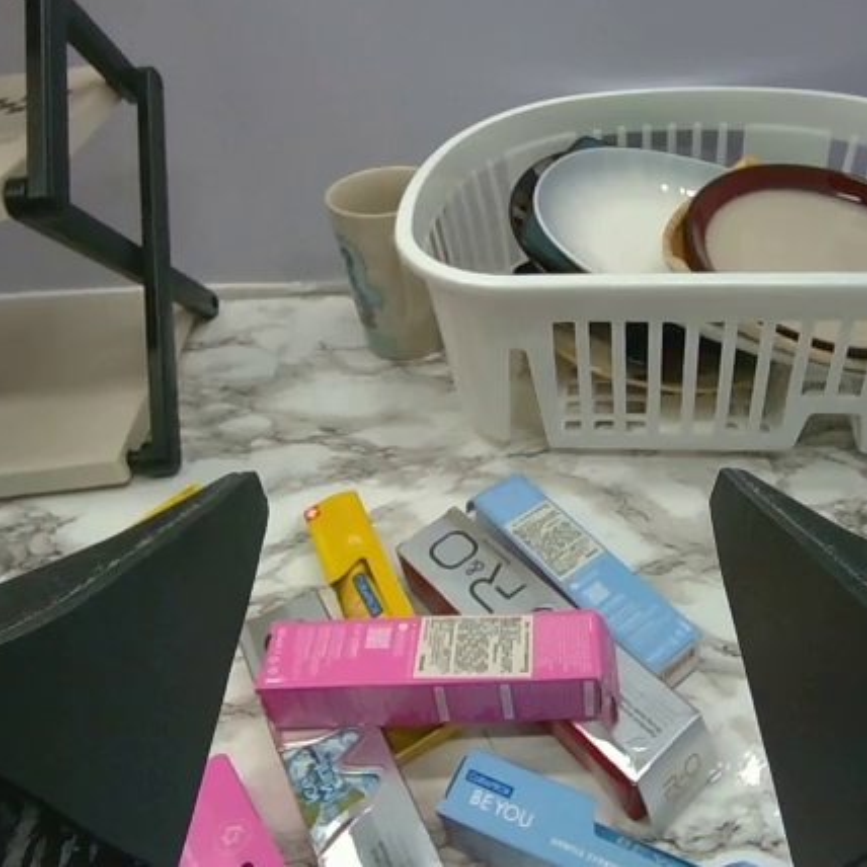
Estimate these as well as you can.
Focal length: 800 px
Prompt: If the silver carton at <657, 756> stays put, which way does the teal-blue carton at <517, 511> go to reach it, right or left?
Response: right

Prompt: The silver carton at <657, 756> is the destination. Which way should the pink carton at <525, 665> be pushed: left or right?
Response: right

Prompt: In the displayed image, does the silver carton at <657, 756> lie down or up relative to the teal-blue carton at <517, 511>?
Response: down

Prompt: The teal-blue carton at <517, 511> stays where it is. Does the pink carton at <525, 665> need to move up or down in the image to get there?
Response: up

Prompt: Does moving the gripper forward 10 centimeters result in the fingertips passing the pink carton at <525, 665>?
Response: Yes.

